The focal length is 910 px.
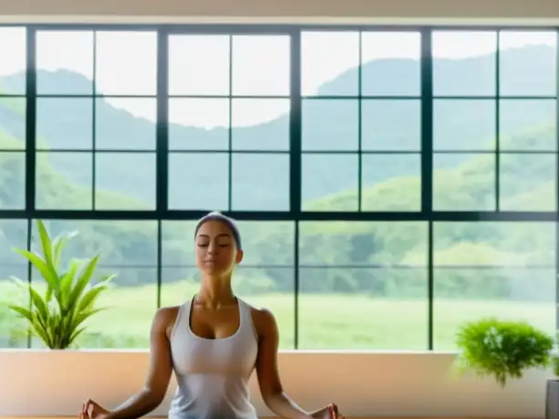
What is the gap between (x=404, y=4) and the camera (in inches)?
248

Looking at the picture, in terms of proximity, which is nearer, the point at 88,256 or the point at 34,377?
the point at 34,377

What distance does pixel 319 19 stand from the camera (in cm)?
630

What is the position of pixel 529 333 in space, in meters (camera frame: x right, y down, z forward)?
(1.56, 0.78, 5.78)

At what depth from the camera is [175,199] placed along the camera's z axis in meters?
6.34

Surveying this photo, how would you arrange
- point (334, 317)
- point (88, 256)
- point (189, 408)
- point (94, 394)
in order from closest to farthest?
point (189, 408)
point (94, 394)
point (88, 256)
point (334, 317)

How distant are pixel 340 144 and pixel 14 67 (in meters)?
2.36

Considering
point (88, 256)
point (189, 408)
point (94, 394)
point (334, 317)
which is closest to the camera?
point (189, 408)

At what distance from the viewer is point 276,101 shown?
6439 millimetres

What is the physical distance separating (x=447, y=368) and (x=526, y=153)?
5.03ft

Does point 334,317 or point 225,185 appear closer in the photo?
point 225,185

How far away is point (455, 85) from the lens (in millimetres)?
6216

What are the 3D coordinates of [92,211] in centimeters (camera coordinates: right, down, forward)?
(-127, 1, 614)

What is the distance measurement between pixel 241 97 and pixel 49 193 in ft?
5.23

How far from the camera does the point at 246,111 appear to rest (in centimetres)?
641

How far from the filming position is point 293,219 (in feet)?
20.6

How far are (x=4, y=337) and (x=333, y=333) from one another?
3.96 m

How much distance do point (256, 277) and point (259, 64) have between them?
3705 mm

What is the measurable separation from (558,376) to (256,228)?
4.59 m

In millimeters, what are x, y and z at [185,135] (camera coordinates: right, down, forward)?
(-649, -510, 6321)

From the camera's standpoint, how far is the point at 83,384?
19.1ft

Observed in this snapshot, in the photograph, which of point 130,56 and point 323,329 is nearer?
point 130,56

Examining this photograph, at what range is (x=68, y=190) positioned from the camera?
259 inches
